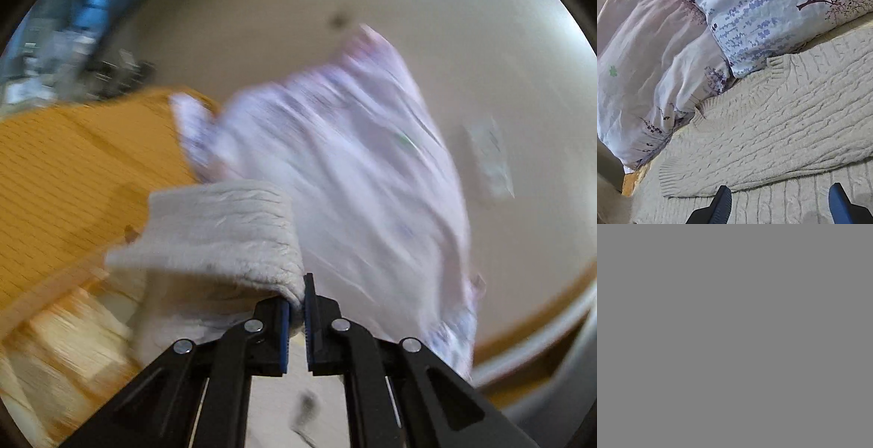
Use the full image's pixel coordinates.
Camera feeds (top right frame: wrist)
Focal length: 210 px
Estimate the true distance between the surface at column 838, row 90 and the surface at column 823, row 16. (in meters) Just the number. -> 0.111
Estimate the true distance between the surface at column 712, row 103 and the surface at column 820, row 181. (in meters) Just the number. -> 0.266
Estimate the true distance between the surface at column 872, row 61 and the surface at column 614, row 146. (in meters) Just the number. -> 0.599
Which is the more faraway one, the surface at column 872, row 61 or the surface at column 614, row 146? -> surface at column 614, row 146
Who's farther from the camera here, the surface at column 823, row 16 or the surface at column 712, row 103? -> surface at column 712, row 103
Estimate the distance between the camera and the surface at column 838, row 90. (in meters) Just the number. -> 0.177
What's the depth of the surface at column 820, row 181 in this frame? (in meters) Just the number. -> 0.141
distance from camera to the surface at column 852, row 4? (in meters) Just the number. -> 0.203
